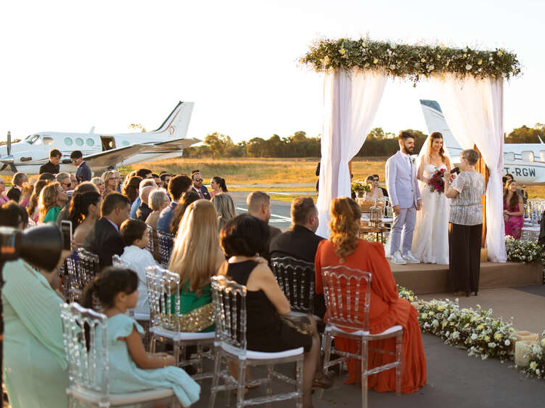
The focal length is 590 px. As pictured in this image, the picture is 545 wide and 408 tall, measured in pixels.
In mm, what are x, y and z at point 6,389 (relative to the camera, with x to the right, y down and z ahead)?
(-1400, 981, 3173)

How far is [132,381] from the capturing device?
3.06m

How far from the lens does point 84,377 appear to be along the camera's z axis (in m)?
2.96

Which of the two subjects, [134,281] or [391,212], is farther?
[391,212]

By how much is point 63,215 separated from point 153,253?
3.41 feet

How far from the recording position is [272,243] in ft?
16.1

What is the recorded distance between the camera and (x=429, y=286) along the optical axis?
7.87 metres

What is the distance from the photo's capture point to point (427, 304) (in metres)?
6.42

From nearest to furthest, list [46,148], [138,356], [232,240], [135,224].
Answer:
1. [138,356]
2. [232,240]
3. [135,224]
4. [46,148]

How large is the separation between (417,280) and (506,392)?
3.30 m

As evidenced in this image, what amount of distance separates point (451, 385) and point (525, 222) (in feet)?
30.9

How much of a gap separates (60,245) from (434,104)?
81.1 feet

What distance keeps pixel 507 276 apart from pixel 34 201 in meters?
6.56

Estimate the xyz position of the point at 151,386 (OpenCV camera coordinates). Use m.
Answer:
(-0.63, 0.95, 3.09)

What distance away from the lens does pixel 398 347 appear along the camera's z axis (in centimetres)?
443

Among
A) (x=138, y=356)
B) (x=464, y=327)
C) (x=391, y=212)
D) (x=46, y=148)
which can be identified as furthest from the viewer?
(x=46, y=148)

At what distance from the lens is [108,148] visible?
33277 mm

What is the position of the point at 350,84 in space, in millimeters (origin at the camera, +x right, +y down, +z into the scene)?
(1113, -1696, 8273)

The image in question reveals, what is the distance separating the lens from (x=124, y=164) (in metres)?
34.6

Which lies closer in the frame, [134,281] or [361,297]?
[134,281]

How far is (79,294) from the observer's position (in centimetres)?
515

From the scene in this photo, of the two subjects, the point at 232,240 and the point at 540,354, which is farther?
the point at 540,354

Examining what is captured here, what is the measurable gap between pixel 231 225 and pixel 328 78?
4947 mm
